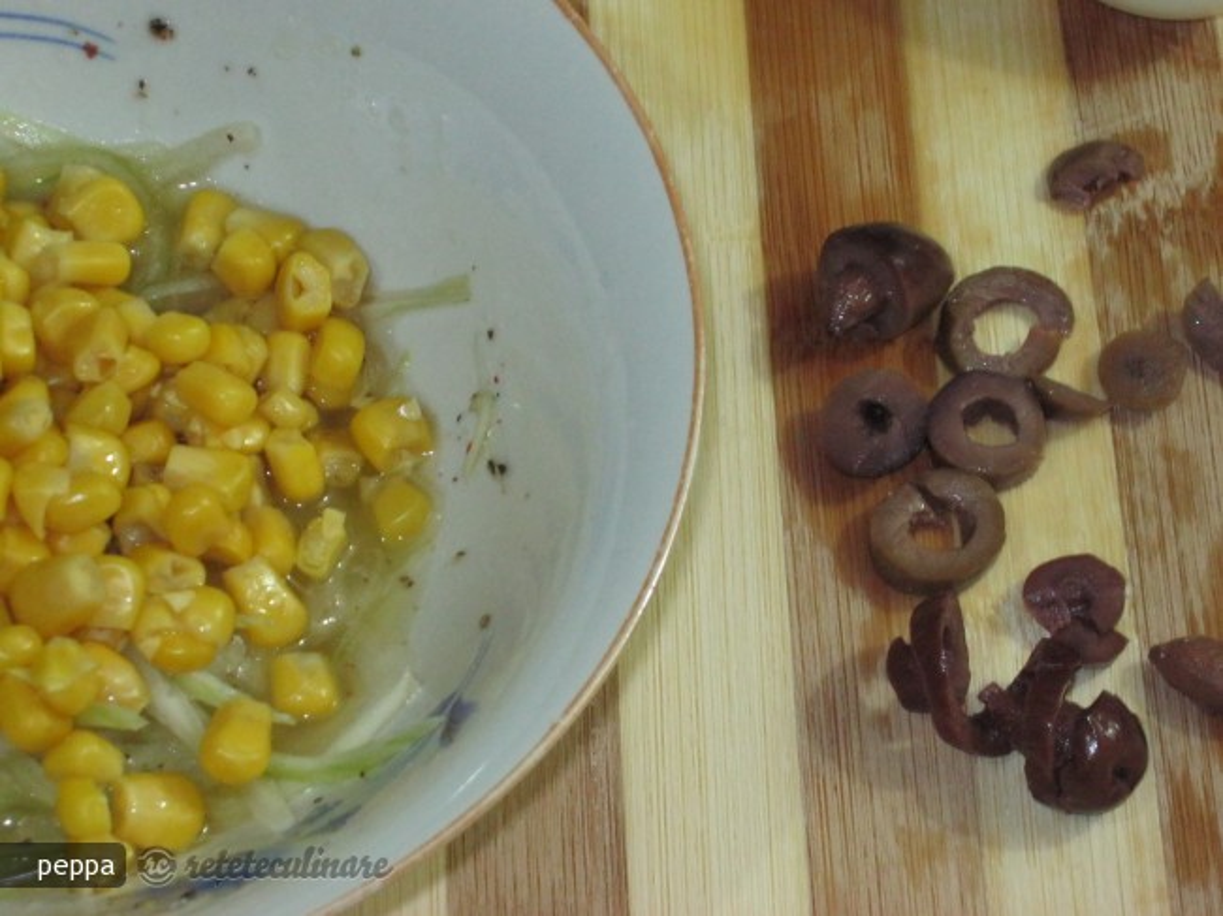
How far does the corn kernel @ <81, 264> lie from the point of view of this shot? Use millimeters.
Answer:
approx. 230 millimetres
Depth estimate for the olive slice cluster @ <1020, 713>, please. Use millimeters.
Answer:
approx. 220 millimetres
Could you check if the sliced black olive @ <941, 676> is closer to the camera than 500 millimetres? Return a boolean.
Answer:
true
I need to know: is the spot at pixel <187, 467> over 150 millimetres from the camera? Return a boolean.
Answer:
true
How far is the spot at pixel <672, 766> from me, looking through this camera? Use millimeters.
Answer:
approx. 225 millimetres
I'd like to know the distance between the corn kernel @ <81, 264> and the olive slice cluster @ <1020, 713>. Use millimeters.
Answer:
approx. 116 millimetres
